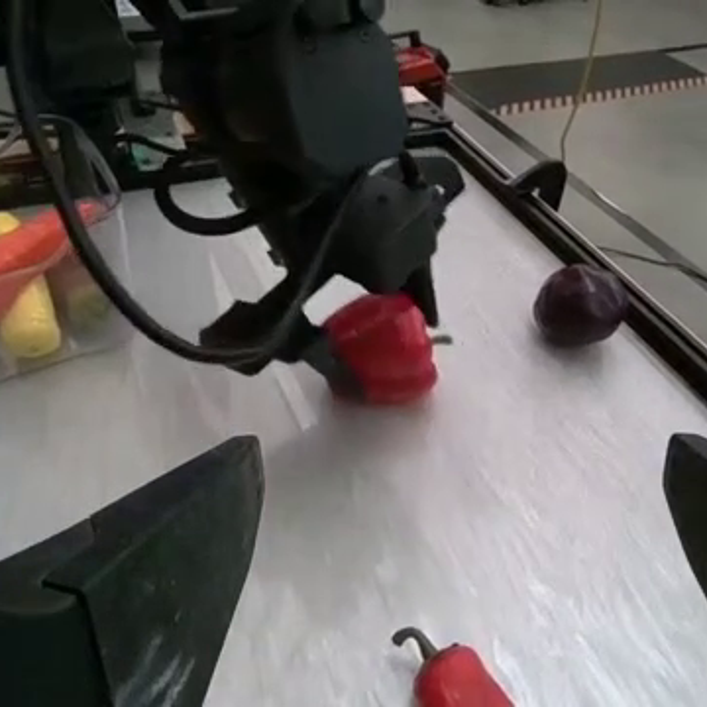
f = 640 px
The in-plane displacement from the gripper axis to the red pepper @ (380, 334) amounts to 2.8 cm to the left and 6.7 cm down.
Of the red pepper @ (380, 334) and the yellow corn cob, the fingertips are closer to the red pepper.
